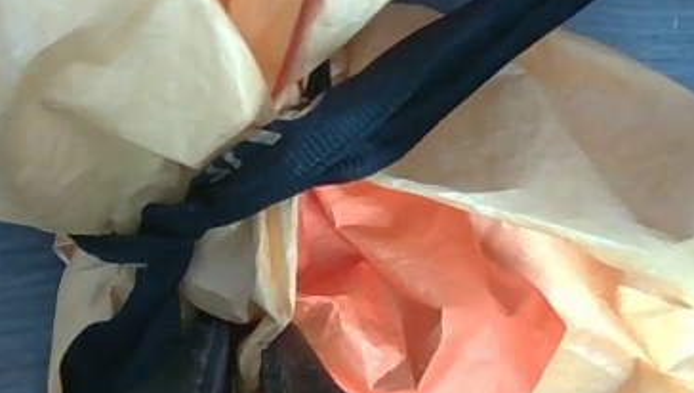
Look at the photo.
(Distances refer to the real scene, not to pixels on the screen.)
Kindly provide the distance between the spot at pixel x=548, y=332 and the spot at pixel x=294, y=98. Roughly is fine. Say it as you would aloud. Eight centimetres.
If I'm looking through this camera, how far away is the spot at pixel x=294, y=98? Roughly is fine. Say it as you would aloud. Eleven centimetres.
depth check: the spot at pixel x=548, y=332 beyond the spot at pixel x=149, y=361? (yes/no) Yes.
closest to cam between the spot at pixel x=633, y=290 and the spot at pixel x=258, y=369? The spot at pixel x=258, y=369.
Where along the depth axis is the spot at pixel x=365, y=378, counting from the camera? Roughly is fine. Say it as you would aloud. Fourteen centimetres.
